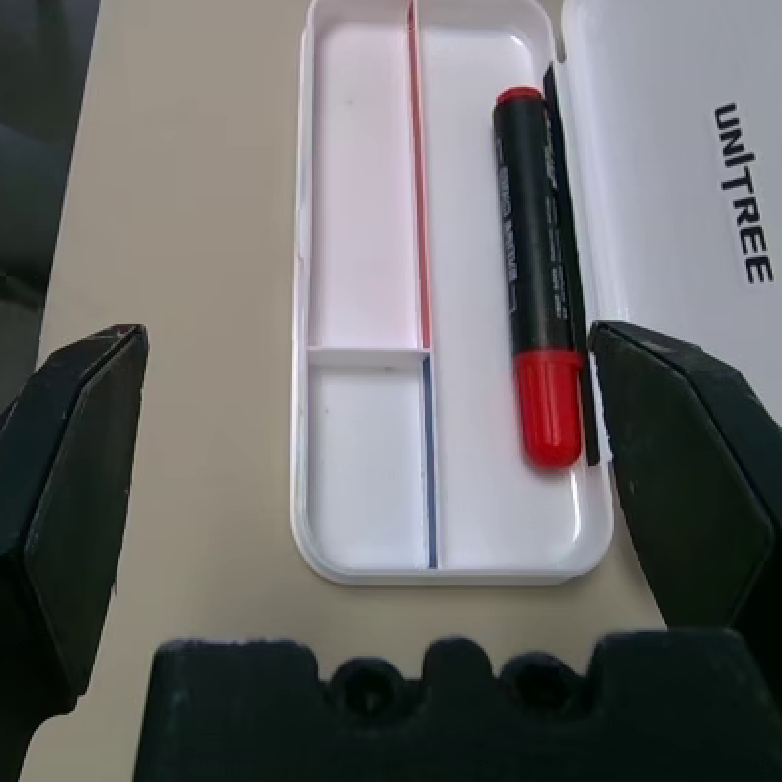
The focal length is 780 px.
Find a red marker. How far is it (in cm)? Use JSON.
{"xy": [528, 299], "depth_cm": 23.3}
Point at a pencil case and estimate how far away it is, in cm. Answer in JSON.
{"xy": [765, 251], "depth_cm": 19.5}
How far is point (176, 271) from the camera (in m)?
0.242
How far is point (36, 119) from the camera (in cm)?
114.3
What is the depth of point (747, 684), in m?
0.060
